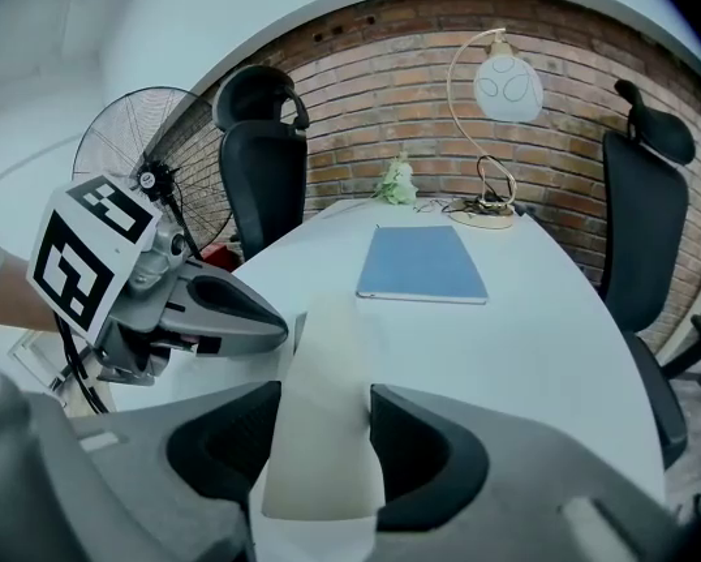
Say the depth of the surface at [176, 244]. Use millimeters. Roughly is fine. Leave out the unit.
Answer:
122
What's the as-the-crow-flies distance from the surface at [422, 364] to the surface at [176, 244] (millimeters)? Roughly is fine. Leave out the unit.
Answer:
227
how far away is the surface at [495, 222] from the camera in this shot
Use millimeters. Roughly is fine. Leave out the unit.
Answer:
365
